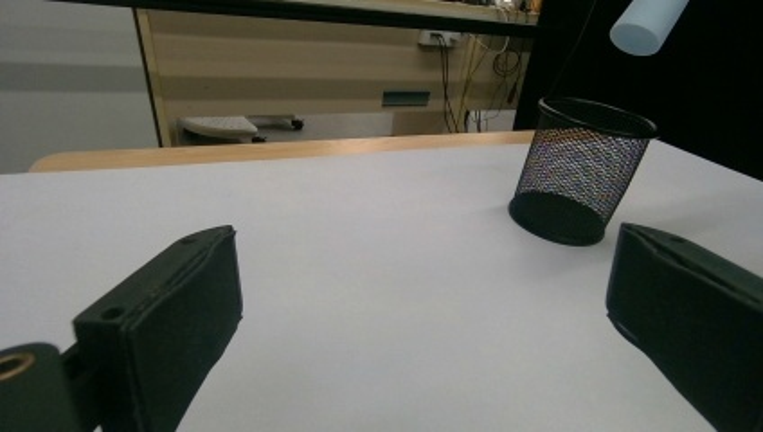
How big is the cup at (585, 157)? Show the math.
Actual size ~ 12.3 cm
Endpoints: (561, 244), (601, 103)
Size in the image = sqrt((601 - 561)**2 + (244 - 103)**2) = 147 px
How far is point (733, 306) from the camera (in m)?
0.062
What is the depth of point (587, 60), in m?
1.279
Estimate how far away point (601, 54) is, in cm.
122.9
